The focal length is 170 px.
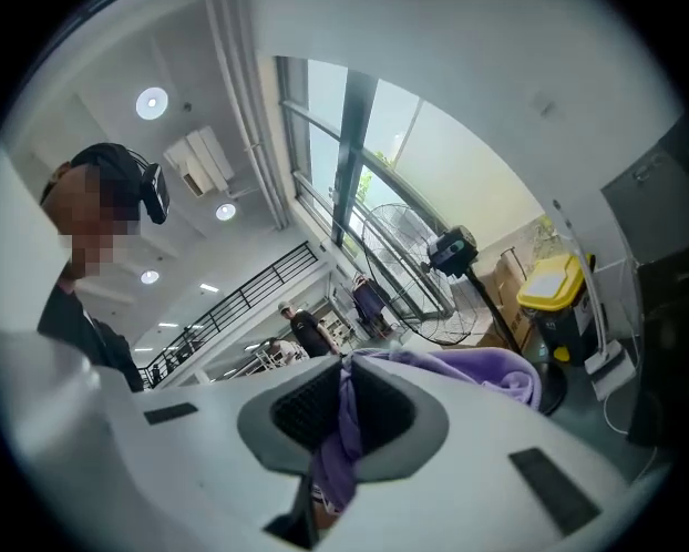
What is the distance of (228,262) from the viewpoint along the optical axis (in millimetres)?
4682

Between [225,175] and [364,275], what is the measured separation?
3.833 metres

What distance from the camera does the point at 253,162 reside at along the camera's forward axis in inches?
112.79

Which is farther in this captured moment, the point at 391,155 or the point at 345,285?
the point at 345,285

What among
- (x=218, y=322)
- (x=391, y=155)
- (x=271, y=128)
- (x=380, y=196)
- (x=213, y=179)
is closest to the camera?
(x=391, y=155)

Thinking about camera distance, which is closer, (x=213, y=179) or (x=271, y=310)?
(x=213, y=179)

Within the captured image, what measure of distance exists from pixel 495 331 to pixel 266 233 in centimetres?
579.6

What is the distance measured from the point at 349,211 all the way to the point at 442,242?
2.354 metres

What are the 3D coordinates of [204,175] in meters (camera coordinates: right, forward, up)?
(-3.007, 2.628, 2.149)

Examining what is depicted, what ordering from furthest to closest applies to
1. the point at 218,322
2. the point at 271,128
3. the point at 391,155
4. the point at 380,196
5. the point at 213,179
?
the point at 218,322, the point at 213,179, the point at 271,128, the point at 380,196, the point at 391,155

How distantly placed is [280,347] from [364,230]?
2870mm

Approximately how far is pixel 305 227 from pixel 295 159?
181.4cm

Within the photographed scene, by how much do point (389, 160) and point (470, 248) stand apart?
1.490 metres

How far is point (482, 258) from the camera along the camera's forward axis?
1.217 meters

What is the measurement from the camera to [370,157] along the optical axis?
1649 mm

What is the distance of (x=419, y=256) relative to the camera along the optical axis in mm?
2101

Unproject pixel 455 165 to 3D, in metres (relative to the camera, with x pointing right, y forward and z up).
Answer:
(0.893, 1.047, 0.886)

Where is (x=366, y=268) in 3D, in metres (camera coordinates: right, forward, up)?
(0.488, 3.749, 0.163)

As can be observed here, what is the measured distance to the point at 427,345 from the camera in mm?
2072

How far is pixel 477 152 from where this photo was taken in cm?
83.3

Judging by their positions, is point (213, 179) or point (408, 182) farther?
point (213, 179)

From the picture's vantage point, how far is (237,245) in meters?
4.805

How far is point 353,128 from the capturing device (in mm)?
1466
